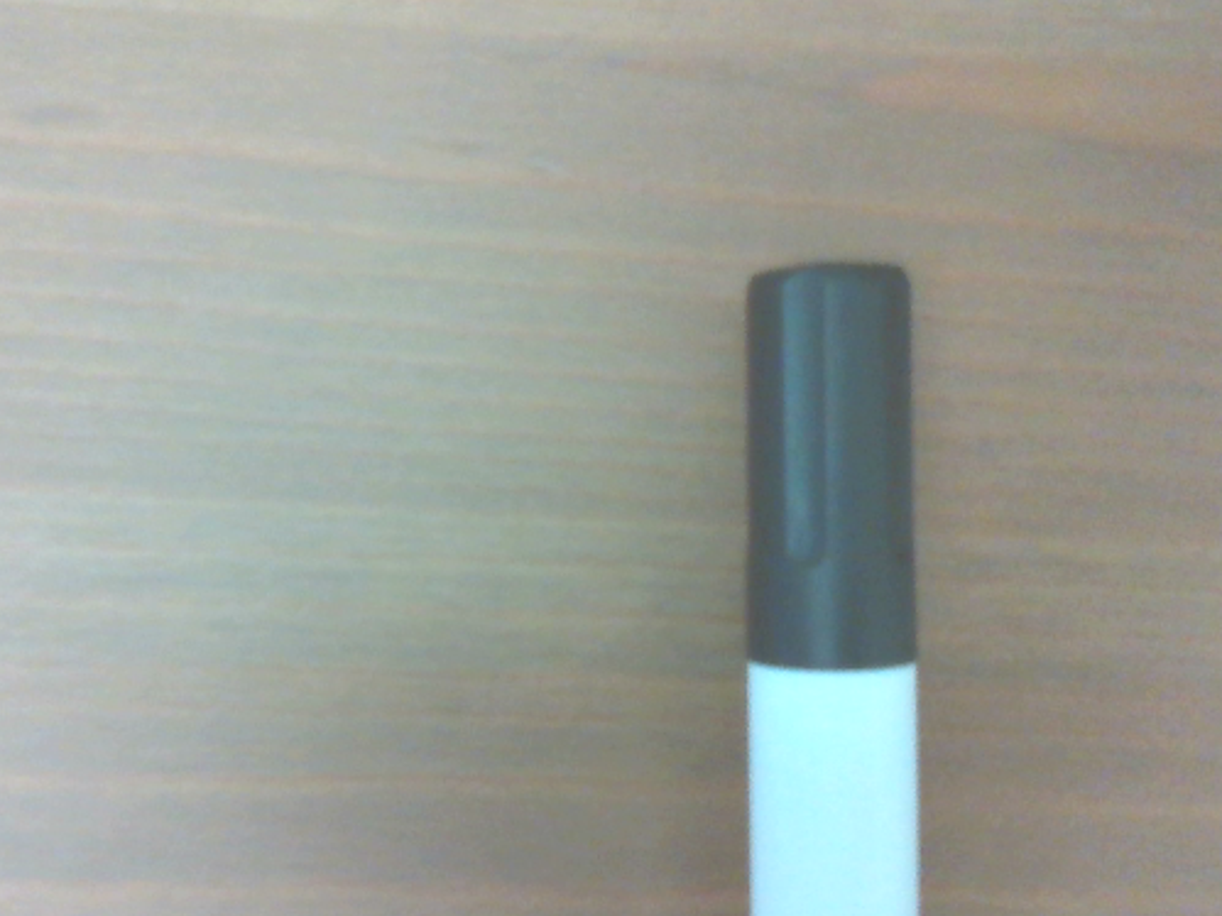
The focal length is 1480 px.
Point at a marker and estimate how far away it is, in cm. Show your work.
Position in the image: (831, 571)
Edge pixels: (751, 688), (915, 686)
Size in the image = √((915 − 751)² + (688 − 686)²) = 164 px
True size ≈ 1.6 cm
Depth = focal length × true size ÷ size in the image = 1480 × 1.6 ÷ 164 = 14.4 cm
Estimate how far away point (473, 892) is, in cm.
16.3
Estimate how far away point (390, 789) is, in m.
0.16
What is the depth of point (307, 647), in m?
0.16
